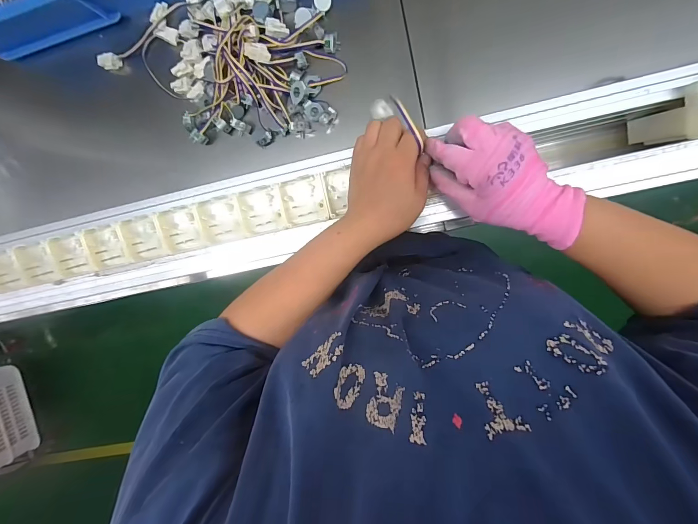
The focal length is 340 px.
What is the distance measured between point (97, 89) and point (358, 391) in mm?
841

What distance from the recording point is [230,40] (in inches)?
17.25

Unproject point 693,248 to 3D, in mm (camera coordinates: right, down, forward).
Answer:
(280, -11, 276)

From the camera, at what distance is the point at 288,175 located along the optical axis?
374mm

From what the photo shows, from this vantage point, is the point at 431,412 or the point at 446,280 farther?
the point at 446,280

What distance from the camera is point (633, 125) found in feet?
1.33

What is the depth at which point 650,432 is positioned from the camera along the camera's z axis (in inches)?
6.86

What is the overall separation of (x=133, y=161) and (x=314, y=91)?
1.977 feet

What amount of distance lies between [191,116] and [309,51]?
0.19 m

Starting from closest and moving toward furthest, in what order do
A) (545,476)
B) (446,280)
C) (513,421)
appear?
(545,476)
(513,421)
(446,280)

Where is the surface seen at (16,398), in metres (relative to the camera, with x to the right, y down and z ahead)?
(-1.391, 0.573, 1.425)

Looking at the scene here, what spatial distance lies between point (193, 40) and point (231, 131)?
127mm

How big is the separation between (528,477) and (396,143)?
27.0 cm

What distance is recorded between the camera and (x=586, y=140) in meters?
0.46

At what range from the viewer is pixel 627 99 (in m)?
0.35

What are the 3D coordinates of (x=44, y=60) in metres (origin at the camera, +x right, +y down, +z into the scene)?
(-0.549, -0.364, 0.607)

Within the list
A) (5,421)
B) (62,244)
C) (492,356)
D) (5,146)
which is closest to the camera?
(492,356)

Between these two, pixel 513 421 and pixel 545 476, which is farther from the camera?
pixel 513 421

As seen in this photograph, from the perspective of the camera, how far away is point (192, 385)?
274mm

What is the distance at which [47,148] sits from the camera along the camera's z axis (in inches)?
27.83

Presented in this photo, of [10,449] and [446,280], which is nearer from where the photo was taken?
[446,280]

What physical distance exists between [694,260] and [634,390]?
0.16 metres

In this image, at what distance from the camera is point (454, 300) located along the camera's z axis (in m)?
0.27
